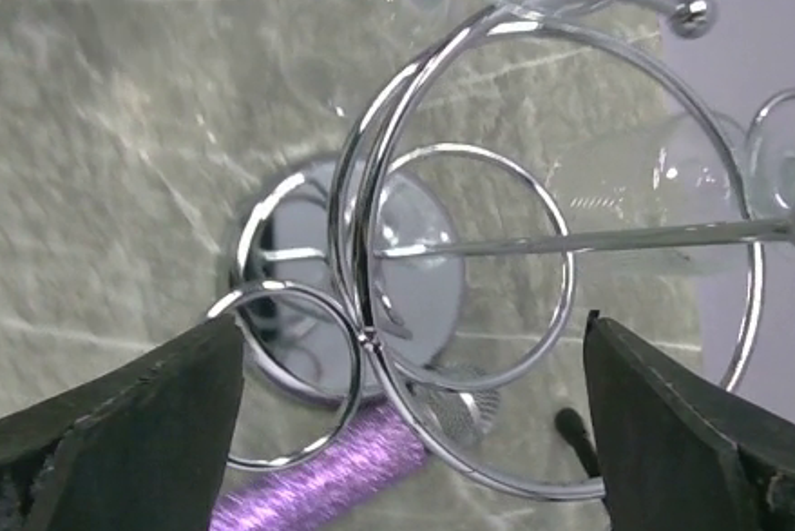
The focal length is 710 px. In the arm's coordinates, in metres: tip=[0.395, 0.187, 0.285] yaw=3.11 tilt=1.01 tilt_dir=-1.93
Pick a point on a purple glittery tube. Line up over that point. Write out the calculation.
Purple glittery tube: at (377, 452)
Spot straight below the gripper: (353, 326)
Gap right in the picture ≈ 0.086 m
Gap up in the picture ≈ -0.080 m
Picture right, in the arm's axes = (cos(yaw), sin(yaw)) = (cos(3.11), sin(3.11)) = (-1.000, 0.032)
Picture up, in the arm's axes = (-sin(yaw), cos(yaw)) = (-0.032, -1.000)
Move = gap right × picture right + gap up × picture up = 0.086 × (-1.000, 0.032) + (-0.080) × (-0.032, -1.000) = (-0.083, 0.083) m
Target = tip + move = (0.395, 0.187) + (-0.083, 0.083) = (0.312, 0.270) m
Distance to move = √((-0.083)² + 0.083²) = 0.117 m
Lined up before the move (within 0.02 m)? 0.117 ≥ 0.02, so no
